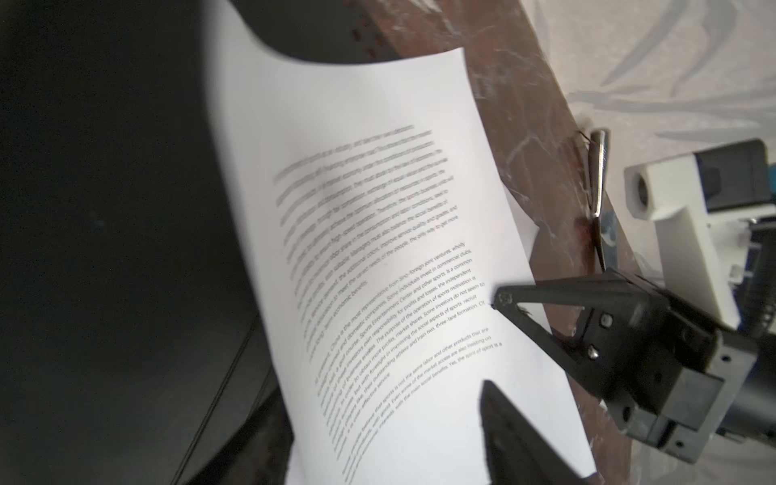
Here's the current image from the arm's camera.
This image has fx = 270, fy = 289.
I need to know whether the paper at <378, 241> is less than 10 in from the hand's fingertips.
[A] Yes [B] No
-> A
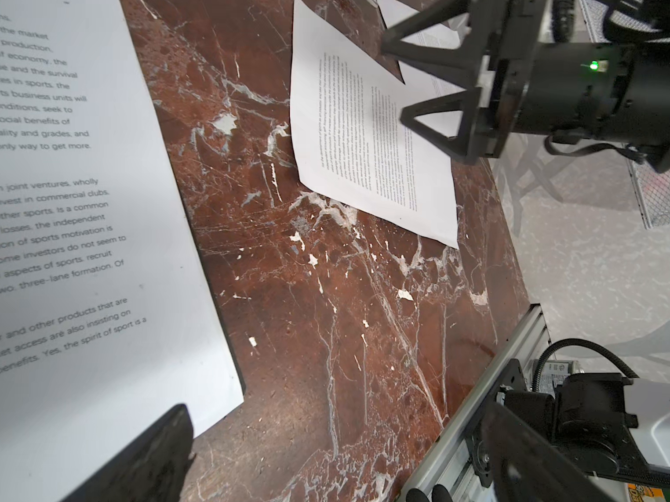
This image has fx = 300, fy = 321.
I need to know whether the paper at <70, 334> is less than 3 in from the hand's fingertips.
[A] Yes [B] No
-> B
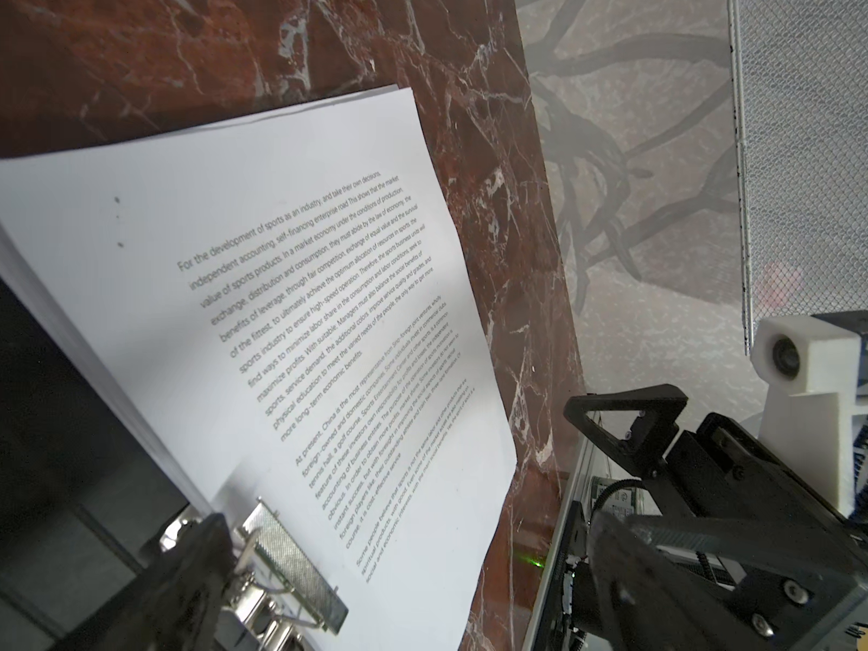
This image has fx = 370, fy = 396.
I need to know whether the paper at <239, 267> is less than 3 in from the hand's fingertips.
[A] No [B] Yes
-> A
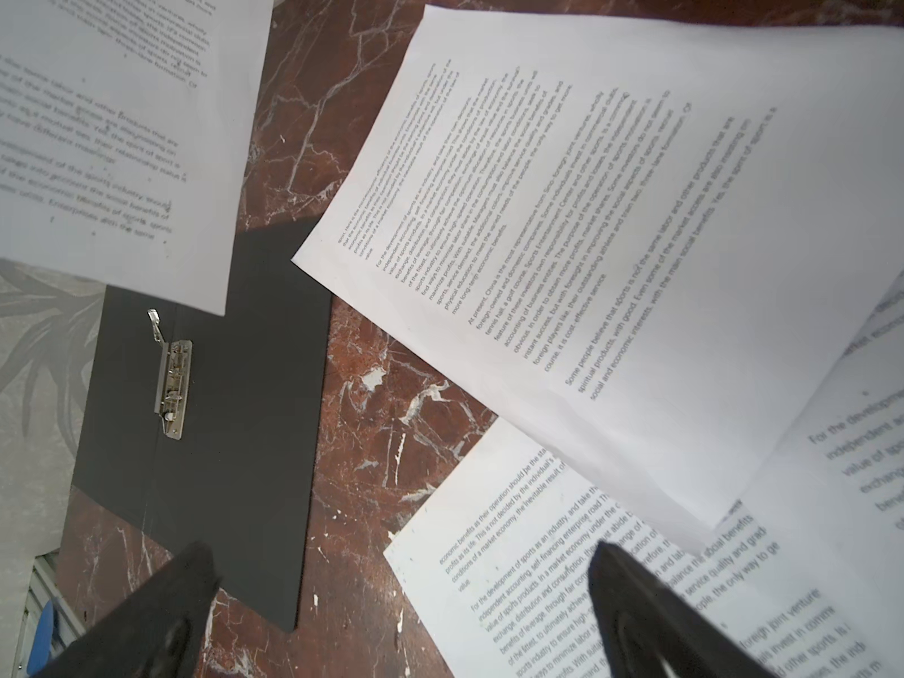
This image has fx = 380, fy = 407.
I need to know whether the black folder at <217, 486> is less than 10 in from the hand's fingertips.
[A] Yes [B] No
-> B
